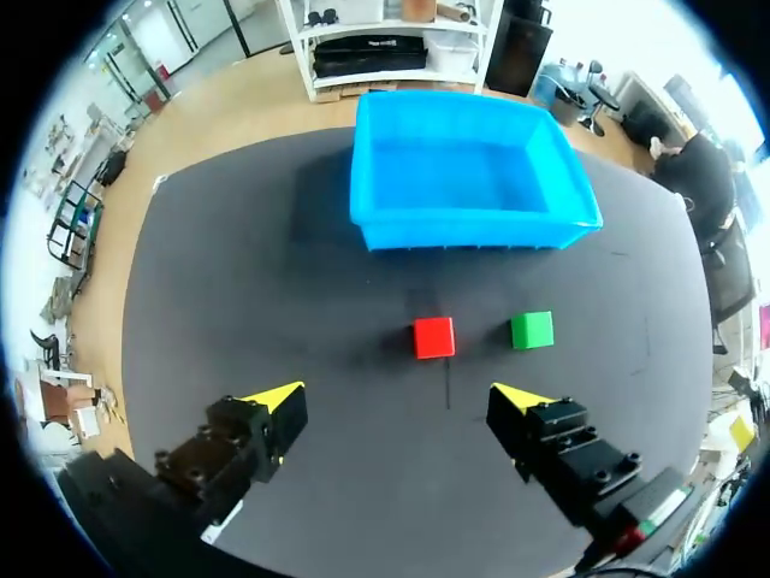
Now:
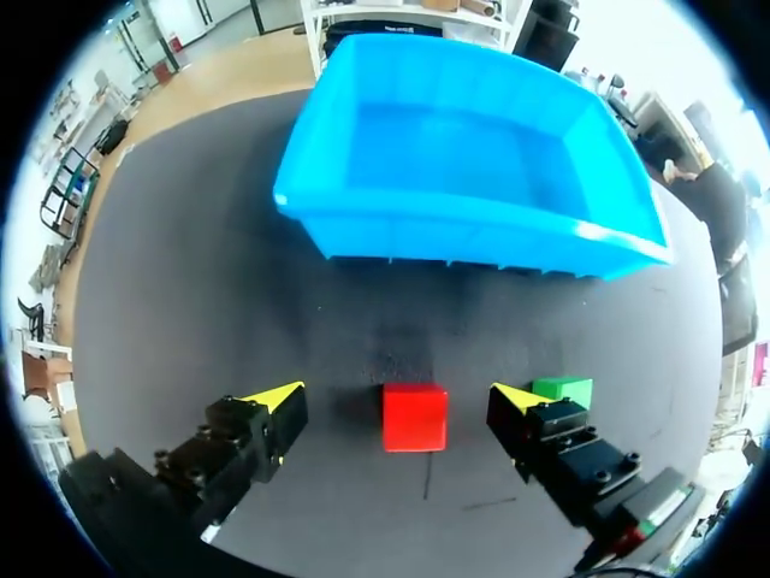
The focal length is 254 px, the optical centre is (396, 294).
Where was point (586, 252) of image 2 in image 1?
[531, 229]
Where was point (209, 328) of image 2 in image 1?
[287, 304]
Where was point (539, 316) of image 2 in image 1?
[510, 276]
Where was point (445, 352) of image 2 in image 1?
[449, 301]
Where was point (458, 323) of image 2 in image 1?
[456, 283]
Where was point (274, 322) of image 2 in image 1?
[338, 293]
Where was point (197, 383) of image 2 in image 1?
[277, 346]
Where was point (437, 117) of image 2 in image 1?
[429, 148]
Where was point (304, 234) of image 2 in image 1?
[352, 237]
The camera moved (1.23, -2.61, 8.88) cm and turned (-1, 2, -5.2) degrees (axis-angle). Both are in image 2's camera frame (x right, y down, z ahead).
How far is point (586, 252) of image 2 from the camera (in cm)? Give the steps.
Same point in image 1: (531, 229)
Lens distortion: too large to triangulate
Depth ~ 10.8 cm
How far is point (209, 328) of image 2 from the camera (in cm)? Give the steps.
Same point in image 1: (287, 304)
Lens distortion: too large to triangulate
Depth ~ 13.5 cm
